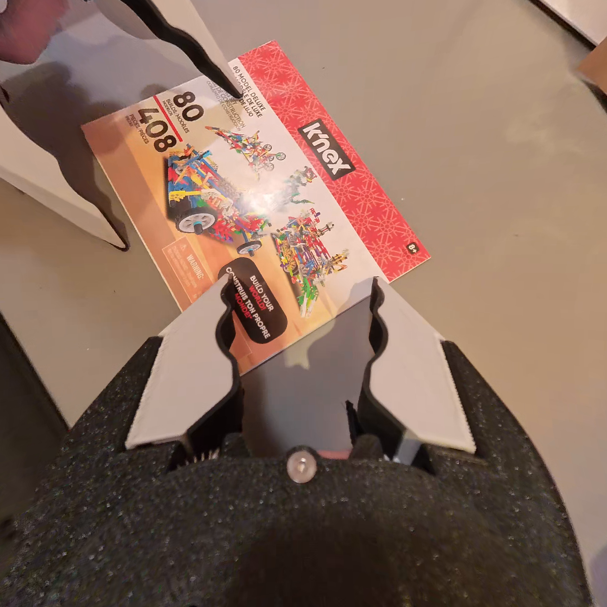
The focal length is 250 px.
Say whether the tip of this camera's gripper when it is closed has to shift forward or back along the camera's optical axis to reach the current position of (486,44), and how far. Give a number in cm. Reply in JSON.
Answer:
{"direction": "forward", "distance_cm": 2.9}

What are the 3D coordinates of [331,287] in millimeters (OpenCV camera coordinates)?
(17, -10, 153)

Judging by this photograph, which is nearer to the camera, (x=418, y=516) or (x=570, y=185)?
(x=418, y=516)

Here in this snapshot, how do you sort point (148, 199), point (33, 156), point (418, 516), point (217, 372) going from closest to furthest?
point (418, 516)
point (217, 372)
point (33, 156)
point (148, 199)

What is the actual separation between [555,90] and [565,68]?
20 millimetres

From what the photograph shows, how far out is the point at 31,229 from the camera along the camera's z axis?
15.8 centimetres

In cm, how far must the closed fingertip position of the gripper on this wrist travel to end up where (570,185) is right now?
18.1

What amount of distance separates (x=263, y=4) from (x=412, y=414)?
281mm

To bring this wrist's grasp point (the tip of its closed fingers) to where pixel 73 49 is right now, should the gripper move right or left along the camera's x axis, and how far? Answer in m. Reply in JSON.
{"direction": "left", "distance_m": 0.163}

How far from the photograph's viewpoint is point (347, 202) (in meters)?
0.162

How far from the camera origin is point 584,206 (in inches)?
6.34

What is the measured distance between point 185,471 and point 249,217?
0.140 meters

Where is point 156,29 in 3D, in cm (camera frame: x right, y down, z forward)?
(-7.5, -14.0, 13.0)

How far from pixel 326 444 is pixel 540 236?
0.181 m

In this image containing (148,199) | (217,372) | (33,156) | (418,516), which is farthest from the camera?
(148,199)

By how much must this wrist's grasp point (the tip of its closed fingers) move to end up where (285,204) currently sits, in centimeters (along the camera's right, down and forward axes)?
(-1.2, -4.8, 0.9)

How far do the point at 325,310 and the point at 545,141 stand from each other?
7.30 inches

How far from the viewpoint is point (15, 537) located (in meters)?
0.114

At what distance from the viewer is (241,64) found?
0.584 feet

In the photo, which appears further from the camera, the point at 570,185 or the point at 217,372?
the point at 570,185

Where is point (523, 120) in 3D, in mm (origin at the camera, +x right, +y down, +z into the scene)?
(148, -123, 171)

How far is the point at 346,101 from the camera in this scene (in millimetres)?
174

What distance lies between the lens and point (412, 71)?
0.583ft

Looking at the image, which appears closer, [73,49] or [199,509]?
[199,509]

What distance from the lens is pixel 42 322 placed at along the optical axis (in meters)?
0.148

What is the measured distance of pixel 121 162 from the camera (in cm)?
16.6

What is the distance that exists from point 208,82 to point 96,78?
0.255 ft
